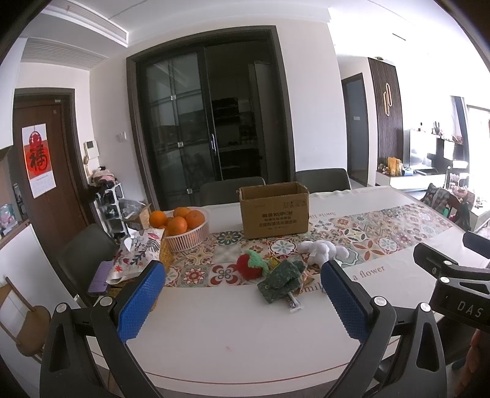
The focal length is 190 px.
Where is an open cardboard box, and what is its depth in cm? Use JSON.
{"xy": [274, 210], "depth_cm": 61.2}
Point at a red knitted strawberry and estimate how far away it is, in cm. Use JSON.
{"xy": [251, 265], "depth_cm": 45.5}
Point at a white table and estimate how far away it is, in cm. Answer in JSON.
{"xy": [233, 337], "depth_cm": 32.4}
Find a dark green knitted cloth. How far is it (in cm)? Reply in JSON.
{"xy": [282, 281], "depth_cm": 39.9}
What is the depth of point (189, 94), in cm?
154.9
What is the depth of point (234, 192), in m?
1.011
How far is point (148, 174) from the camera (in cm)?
179.6
